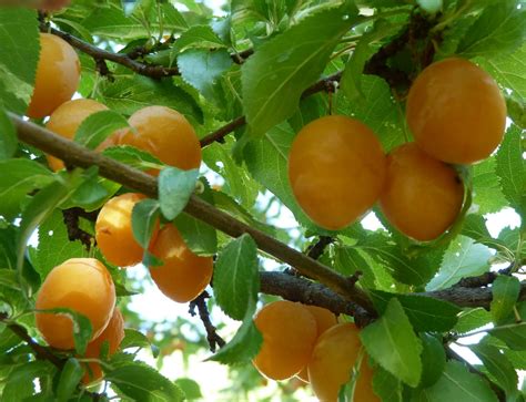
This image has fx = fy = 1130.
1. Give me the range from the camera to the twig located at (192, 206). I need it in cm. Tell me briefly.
37.6 centimeters or so.
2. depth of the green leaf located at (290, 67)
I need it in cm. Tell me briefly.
Its depth is about 38.4 centimeters.
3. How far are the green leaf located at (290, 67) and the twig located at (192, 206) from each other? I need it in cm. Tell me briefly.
Around 5.8 centimeters.
